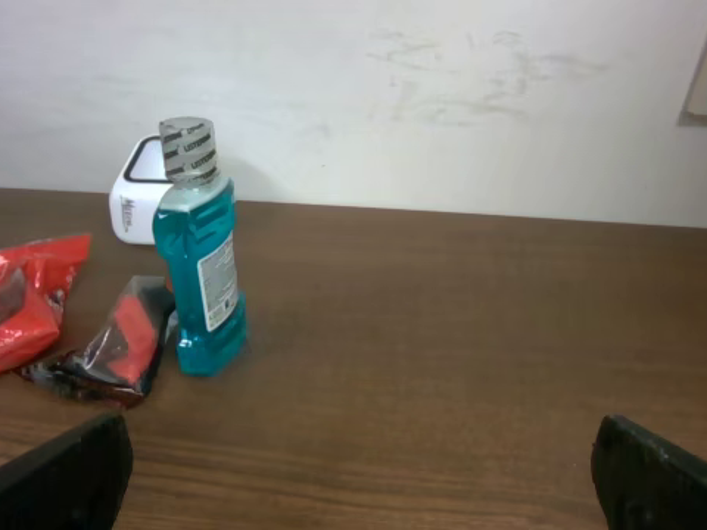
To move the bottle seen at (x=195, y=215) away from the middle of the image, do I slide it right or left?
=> left
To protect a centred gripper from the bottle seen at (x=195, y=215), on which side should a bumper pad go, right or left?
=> left
